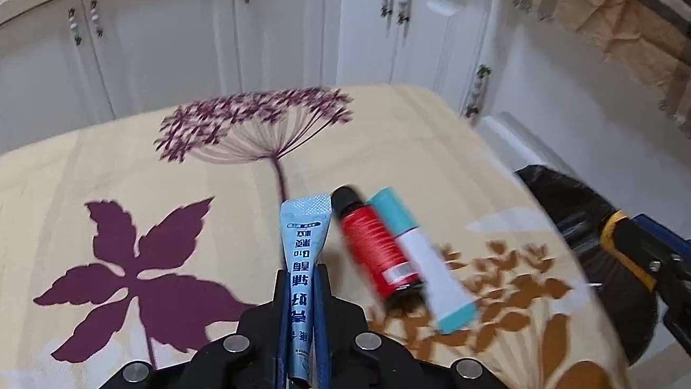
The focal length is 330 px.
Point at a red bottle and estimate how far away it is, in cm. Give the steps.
Pixel: (374, 248)
Edge pixels: (356, 259), (391, 236)
Apparent size = √((391 - 356)² + (259 - 236)²) = 42 px
Physical size ≈ 2.1 cm
Distance from the camera = focal length × physical size / apparent size = 330 × 2.1 / 42 = 16.5 cm
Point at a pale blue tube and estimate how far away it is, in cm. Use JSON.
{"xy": [303, 219], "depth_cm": 14.4}
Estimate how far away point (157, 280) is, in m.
0.16
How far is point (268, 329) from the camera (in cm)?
8.5
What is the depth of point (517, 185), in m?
0.21
